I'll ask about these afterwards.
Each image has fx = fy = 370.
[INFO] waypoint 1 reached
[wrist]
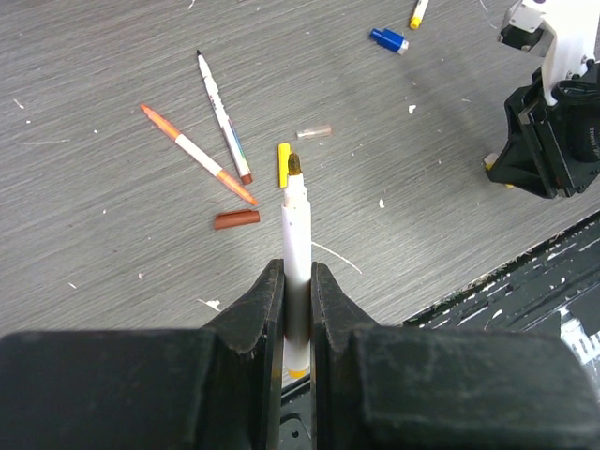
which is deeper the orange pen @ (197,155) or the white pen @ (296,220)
The orange pen
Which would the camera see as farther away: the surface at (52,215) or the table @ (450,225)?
The table @ (450,225)
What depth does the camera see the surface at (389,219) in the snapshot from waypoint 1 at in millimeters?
About 370 millimetres
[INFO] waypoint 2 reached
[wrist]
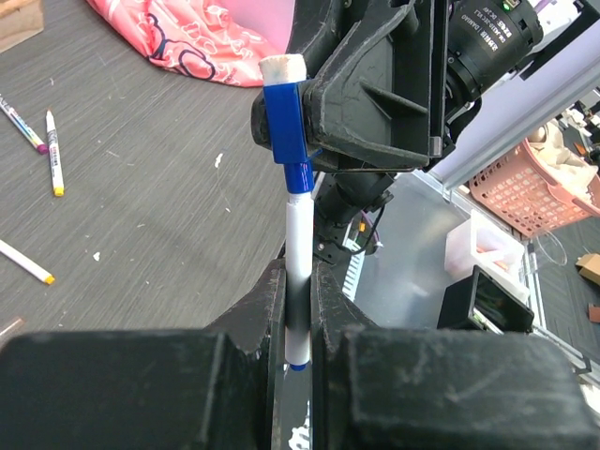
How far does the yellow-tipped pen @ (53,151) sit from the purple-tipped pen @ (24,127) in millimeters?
About 44 millimetres
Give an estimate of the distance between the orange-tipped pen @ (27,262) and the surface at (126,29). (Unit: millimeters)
About 418 millimetres
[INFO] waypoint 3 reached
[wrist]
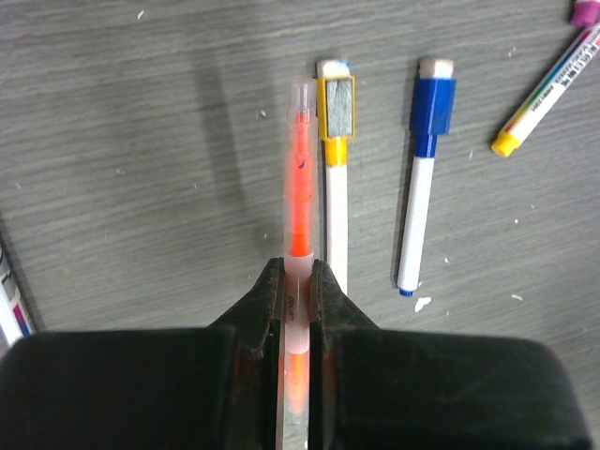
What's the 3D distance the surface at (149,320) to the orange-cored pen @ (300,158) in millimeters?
About 105 millimetres
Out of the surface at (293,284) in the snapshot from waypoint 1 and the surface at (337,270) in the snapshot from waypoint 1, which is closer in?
The surface at (293,284) in the snapshot from waypoint 1
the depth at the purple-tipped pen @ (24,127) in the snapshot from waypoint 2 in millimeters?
About 441 millimetres
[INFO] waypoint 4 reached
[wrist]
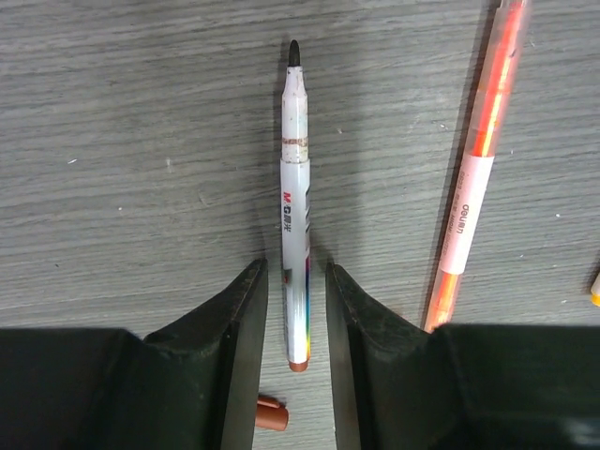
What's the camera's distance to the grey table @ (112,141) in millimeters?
About 123 millimetres
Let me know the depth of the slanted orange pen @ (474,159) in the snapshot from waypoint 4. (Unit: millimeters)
About 124 millimetres
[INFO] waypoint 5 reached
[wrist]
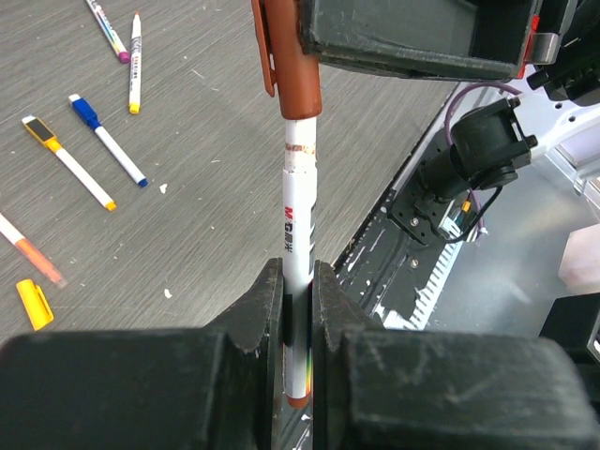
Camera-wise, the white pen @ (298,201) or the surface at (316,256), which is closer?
The white pen @ (298,201)
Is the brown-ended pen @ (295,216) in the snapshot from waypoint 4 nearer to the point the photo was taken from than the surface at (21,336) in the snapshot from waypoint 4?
No
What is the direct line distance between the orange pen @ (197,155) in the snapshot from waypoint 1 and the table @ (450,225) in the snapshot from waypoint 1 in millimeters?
About 262 millimetres
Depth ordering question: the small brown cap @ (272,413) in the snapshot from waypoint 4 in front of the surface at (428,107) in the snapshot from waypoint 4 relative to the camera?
No
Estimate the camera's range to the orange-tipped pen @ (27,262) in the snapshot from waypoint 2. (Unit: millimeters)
About 374 millimetres
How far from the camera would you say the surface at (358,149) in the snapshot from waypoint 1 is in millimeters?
About 369 millimetres
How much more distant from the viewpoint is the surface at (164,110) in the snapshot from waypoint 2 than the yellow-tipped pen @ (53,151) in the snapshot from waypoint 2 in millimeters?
About 130 millimetres
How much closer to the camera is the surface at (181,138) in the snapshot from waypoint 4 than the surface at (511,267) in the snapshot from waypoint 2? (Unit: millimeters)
630 millimetres
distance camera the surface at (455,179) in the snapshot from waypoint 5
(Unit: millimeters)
About 463 millimetres
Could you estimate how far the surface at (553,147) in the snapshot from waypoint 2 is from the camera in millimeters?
About 834 millimetres
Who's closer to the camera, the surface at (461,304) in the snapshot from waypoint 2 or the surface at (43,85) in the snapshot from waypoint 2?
The surface at (43,85) in the snapshot from waypoint 2
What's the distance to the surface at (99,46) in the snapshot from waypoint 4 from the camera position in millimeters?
About 109 millimetres
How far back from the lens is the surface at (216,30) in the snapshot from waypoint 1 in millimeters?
About 352 millimetres
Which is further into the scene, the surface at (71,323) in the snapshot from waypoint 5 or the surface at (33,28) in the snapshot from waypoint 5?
The surface at (33,28) in the snapshot from waypoint 5
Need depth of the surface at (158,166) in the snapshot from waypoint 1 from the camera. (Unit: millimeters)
About 335 millimetres
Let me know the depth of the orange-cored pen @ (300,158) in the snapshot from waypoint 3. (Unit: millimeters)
About 120 millimetres
